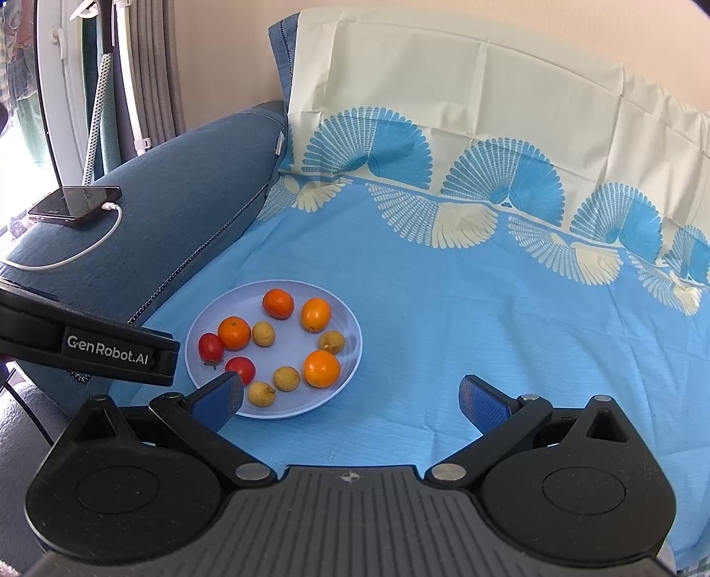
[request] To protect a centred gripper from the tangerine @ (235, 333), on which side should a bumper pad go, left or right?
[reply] Left.
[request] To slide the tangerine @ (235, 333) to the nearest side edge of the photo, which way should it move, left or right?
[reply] Left.
